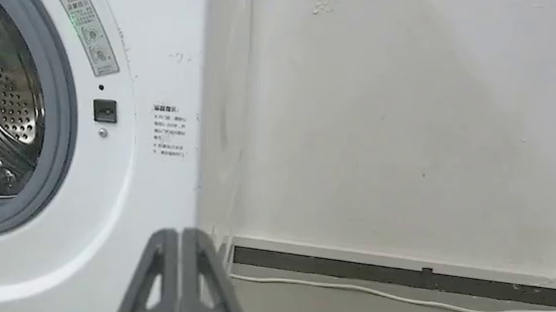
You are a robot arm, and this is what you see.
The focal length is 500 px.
- Tell me the distance between the camera and the spot at pixel (x=372, y=298). Report lengths in cm. A rough figure will do.
- 104 cm
- i need the depth for the spot at pixel (x=70, y=103)
Report lengths in cm. A rough figure will do.
- 45 cm
- closer to camera: the spot at pixel (x=115, y=64) or the spot at pixel (x=541, y=69)?
- The spot at pixel (x=115, y=64)
- What's the distance from my viewpoint to the spot at pixel (x=285, y=240)? Report lengths in cm. A rough figure will do.
- 105 cm
- What distance is there between the spot at pixel (x=260, y=216) and the spot at pixel (x=115, y=64)? Report lengths in cm. A rough figure will do.
- 65 cm
- What's the z-distance of the spot at pixel (x=110, y=115) from the camera? Report lengths in cm. A rough figure will do.
- 45 cm
